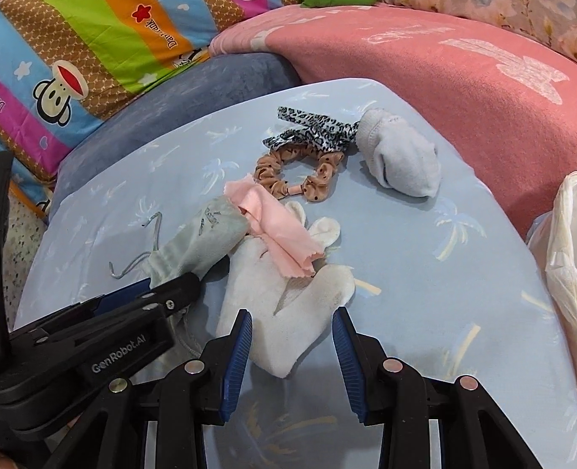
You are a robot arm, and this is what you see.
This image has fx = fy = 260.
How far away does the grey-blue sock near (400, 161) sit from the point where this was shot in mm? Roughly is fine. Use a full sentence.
The camera is separated from the grey-blue sock near (400, 161) by 148 mm.
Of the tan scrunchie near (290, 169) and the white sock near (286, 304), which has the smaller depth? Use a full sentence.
Comparing the tan scrunchie near (290, 169) and the white sock near (286, 304), the smaller distance from the camera belongs to the white sock.
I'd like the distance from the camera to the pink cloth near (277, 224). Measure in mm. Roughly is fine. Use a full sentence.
The pink cloth near (277, 224) is at a depth of 159 mm.
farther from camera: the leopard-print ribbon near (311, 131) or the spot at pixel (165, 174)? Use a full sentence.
For the leopard-print ribbon near (311, 131) versus the spot at pixel (165, 174), the deeper object is the spot at pixel (165, 174).
